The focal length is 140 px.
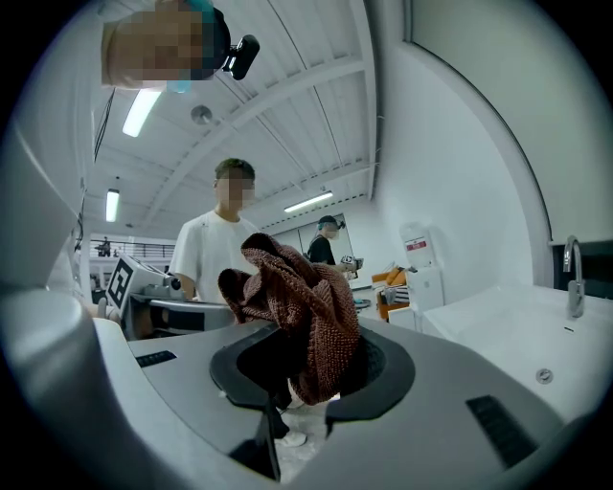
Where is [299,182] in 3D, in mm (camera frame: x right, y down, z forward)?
(-271, -1400, 3104)

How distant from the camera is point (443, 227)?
102.3 cm

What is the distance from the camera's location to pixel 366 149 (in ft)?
7.73

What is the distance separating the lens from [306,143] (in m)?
2.04

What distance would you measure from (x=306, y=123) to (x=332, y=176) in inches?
52.41

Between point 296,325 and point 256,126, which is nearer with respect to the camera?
point 296,325

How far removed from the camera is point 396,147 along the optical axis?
1.55 metres

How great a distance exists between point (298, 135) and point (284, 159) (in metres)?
0.53

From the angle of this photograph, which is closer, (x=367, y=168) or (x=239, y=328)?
(x=239, y=328)

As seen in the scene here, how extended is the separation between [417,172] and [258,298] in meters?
1.85

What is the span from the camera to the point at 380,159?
2.41m

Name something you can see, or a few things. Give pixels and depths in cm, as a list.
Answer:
- crumpled brown cloth [298,311]: 7.8 cm

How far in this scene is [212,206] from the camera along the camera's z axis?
3048 mm

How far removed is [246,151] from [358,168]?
6.960ft

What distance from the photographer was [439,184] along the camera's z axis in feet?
3.08

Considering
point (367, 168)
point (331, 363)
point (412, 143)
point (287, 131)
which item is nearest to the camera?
point (331, 363)

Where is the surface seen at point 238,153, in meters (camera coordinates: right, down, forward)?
(-1.121, -1.411, 1.898)

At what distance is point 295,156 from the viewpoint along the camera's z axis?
2.29 m
